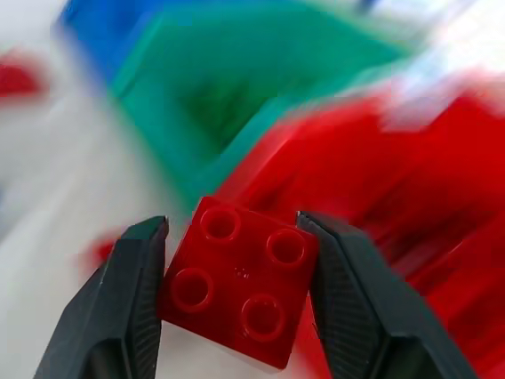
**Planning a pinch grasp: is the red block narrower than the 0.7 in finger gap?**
No

